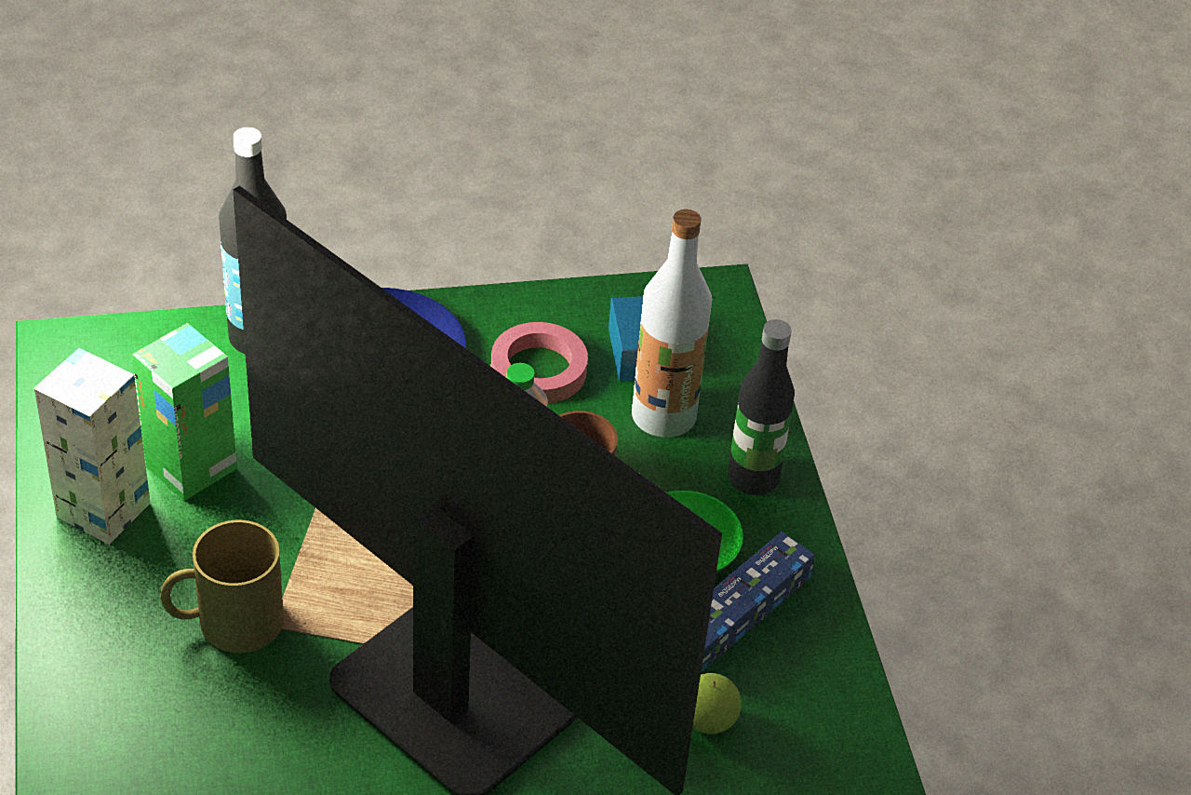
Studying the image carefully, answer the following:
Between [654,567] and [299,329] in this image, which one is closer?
[654,567]

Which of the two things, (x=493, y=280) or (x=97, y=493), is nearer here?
(x=97, y=493)

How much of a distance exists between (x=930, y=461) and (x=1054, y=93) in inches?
42.74

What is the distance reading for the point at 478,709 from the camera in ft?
7.395

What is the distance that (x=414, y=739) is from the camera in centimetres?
222.3

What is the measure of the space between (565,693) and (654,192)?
7.088 ft

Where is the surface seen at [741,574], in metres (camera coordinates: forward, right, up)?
(2.364, 0.156, -0.189)

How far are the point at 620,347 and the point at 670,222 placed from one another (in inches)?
60.12

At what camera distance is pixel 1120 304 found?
400.3 cm

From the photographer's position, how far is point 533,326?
2.637 metres

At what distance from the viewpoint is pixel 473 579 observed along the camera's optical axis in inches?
83.02

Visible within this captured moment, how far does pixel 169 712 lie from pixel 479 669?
31.8 centimetres

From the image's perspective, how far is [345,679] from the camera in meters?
2.271

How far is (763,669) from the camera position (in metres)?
2.327

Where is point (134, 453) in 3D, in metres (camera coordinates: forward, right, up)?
(2.361, -0.492, -0.060)

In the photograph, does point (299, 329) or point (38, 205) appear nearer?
point (299, 329)

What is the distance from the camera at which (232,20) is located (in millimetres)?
4443

